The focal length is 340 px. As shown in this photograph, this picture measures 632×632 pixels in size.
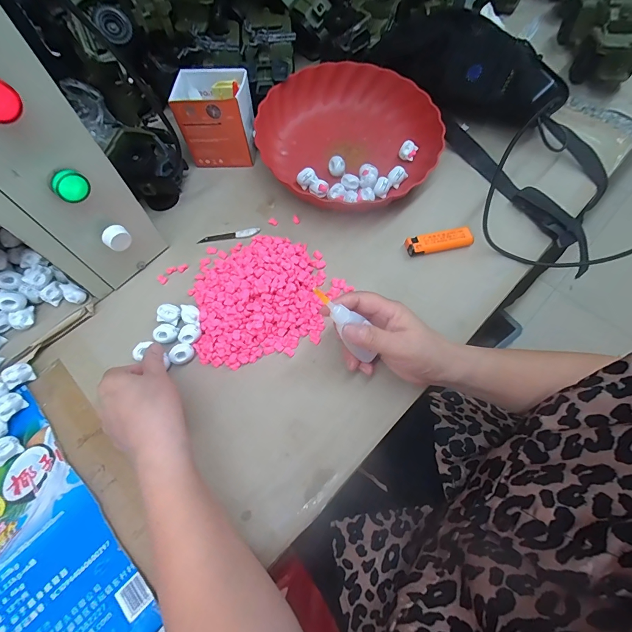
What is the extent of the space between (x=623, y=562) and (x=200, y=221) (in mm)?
500

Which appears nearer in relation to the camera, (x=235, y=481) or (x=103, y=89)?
(x=235, y=481)

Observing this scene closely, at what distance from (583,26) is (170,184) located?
0.73 metres

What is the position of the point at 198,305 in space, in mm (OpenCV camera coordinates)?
(-138, -13, 401)

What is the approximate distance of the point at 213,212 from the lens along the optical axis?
476mm

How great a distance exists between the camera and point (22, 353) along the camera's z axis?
36.9cm

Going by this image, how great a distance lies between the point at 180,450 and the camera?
0.864 ft

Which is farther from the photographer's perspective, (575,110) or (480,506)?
(575,110)

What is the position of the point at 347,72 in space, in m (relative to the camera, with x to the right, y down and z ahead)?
(0.046, -0.357, 0.504)

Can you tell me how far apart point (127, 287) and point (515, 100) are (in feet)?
1.87

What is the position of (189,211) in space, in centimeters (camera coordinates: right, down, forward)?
(-17.6, -14.5, 47.5)

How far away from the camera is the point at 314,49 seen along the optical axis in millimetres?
579

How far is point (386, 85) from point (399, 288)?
1.037ft

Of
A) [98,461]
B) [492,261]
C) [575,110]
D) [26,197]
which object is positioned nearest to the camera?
[26,197]

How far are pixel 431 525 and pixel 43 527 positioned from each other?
0.38 metres

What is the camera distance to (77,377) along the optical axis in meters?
0.38

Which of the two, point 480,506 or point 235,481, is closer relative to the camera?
point 480,506

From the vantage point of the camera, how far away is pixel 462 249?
0.43m

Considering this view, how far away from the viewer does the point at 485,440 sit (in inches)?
16.92

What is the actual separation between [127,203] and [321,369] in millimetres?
275

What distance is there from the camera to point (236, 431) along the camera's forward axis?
0.35m

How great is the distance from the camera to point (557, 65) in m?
0.63

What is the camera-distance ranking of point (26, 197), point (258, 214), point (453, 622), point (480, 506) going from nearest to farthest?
point (453, 622) → point (480, 506) → point (26, 197) → point (258, 214)
